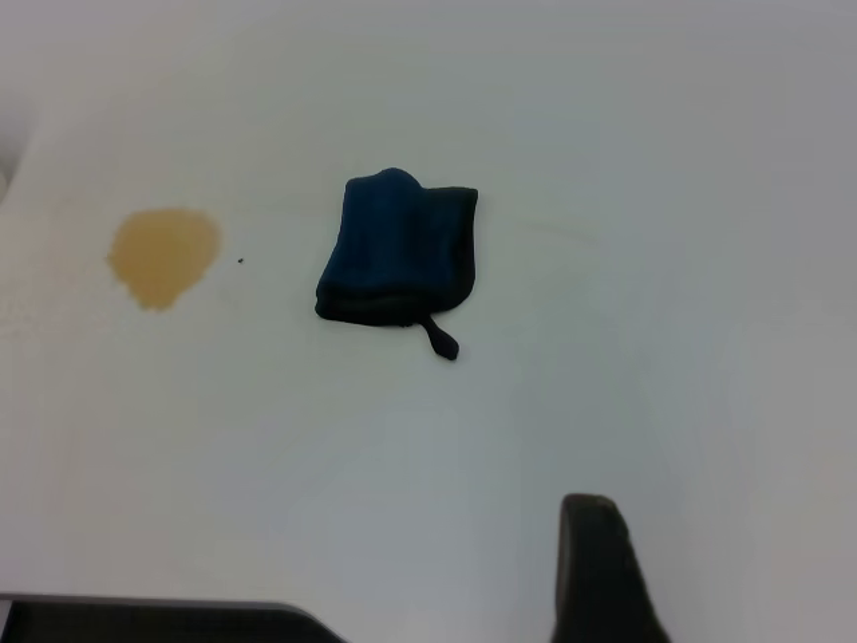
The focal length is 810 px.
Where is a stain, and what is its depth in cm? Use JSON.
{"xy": [164, 256], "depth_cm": 60.4}
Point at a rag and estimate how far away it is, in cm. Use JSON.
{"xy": [398, 252], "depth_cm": 56.6}
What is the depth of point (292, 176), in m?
0.637
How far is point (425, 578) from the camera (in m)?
0.458
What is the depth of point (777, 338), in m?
0.519
